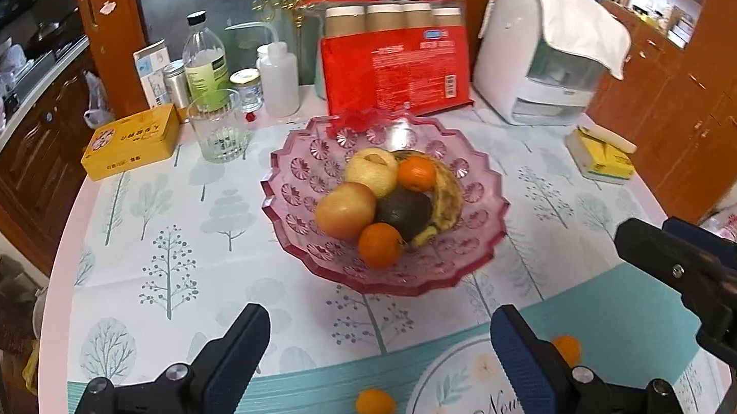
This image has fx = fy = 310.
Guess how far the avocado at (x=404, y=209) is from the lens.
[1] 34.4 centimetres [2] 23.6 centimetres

1

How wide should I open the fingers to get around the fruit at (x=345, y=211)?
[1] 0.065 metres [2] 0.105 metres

1

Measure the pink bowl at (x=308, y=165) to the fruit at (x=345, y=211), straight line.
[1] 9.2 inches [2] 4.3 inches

2

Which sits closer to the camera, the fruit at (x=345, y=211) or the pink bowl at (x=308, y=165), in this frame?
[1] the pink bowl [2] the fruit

2

